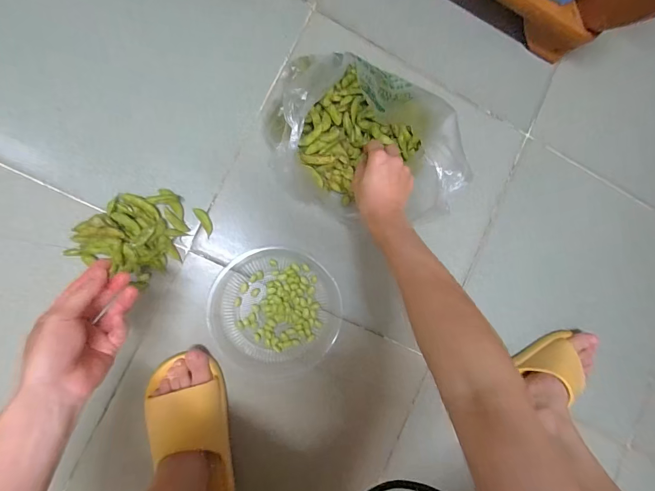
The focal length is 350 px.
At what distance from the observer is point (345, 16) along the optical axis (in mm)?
540

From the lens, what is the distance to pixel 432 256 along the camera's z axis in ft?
1.196

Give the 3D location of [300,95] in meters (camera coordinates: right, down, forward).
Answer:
(-0.025, -0.139, 0.327)

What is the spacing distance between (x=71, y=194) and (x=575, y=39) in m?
0.735

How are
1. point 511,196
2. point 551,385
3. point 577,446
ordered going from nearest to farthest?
point 577,446
point 551,385
point 511,196

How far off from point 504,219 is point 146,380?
59.6cm

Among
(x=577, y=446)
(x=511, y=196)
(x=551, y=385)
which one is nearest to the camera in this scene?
(x=577, y=446)

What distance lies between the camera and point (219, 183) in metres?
0.506

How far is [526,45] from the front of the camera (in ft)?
1.870

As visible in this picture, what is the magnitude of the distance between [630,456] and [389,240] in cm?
64.2

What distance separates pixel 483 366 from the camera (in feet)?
0.870

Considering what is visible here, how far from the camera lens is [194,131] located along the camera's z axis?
0.503m

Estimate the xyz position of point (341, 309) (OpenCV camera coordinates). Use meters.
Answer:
(0.020, 0.094, 0.520)

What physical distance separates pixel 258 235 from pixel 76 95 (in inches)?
12.28

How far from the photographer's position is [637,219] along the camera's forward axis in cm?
61.7

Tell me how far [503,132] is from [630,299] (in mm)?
376

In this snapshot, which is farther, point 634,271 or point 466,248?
point 634,271

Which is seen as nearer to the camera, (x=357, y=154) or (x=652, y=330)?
(x=357, y=154)

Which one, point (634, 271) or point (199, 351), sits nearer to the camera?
point (199, 351)

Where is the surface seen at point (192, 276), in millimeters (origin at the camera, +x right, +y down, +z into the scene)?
(-190, 43, 497)

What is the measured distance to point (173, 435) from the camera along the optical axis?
425 mm

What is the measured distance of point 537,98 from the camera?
1.911 ft

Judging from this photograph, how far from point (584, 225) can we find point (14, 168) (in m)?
0.878
